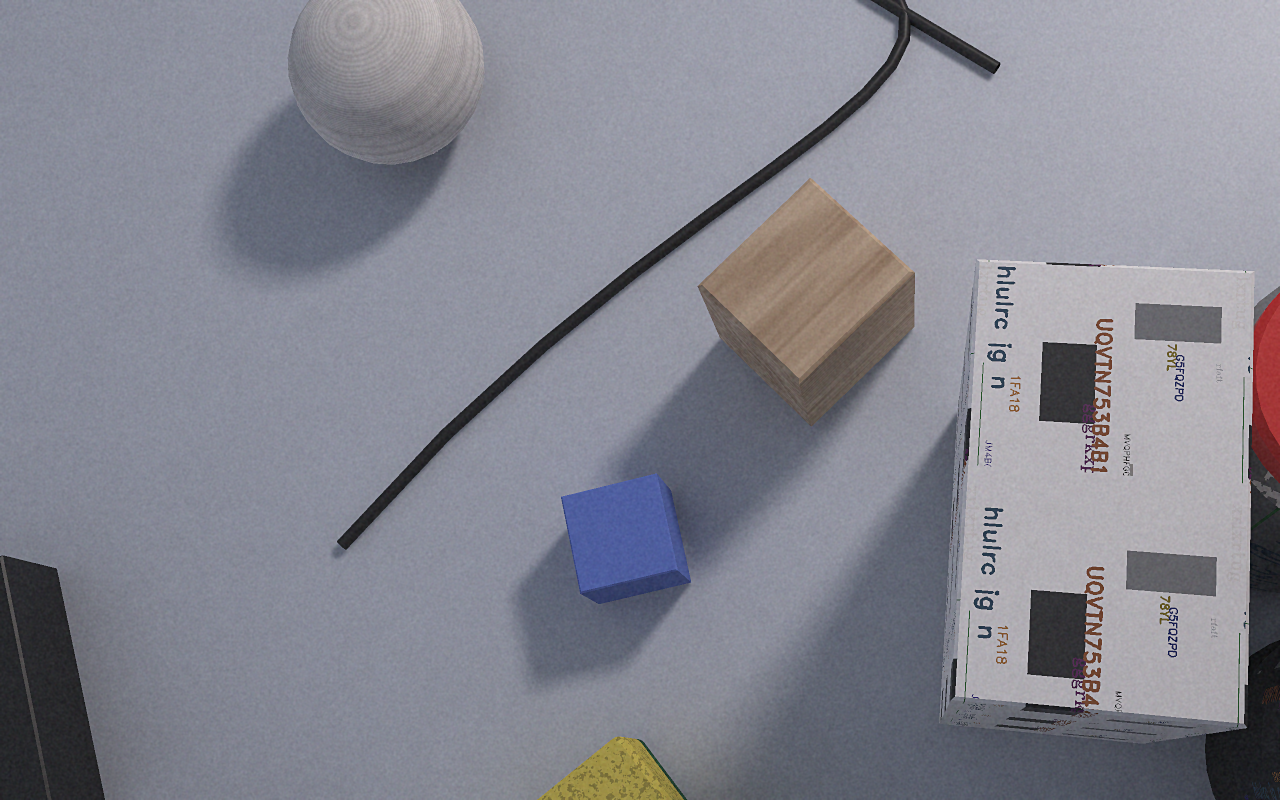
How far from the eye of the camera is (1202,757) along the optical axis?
0.470m

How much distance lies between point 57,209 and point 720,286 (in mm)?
270

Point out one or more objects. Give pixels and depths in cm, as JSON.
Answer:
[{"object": "ball", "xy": [386, 75], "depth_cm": 50.3}, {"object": "cube", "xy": [625, 539], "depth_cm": 48.4}]

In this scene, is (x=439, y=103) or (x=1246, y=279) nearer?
(x=1246, y=279)

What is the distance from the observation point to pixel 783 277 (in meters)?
0.466

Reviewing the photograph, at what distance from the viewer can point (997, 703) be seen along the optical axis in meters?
0.335

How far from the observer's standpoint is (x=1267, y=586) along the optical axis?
18.17 inches

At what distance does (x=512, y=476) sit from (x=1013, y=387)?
221mm

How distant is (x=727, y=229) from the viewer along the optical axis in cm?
53.5

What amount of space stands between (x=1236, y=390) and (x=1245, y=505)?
0.084ft

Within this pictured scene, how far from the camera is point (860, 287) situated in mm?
461

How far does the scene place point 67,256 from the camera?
22.70 inches

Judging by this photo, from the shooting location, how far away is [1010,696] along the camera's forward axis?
1.097 ft

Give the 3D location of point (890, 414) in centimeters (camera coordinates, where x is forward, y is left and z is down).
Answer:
(51.1, -8.2, 0.5)

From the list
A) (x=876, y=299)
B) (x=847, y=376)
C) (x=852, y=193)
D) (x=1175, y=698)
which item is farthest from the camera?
(x=852, y=193)

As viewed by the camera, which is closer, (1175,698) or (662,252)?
(1175,698)

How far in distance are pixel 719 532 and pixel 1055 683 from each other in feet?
0.621

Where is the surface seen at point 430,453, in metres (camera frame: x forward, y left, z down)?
(0.530, 0.071, 0.018)
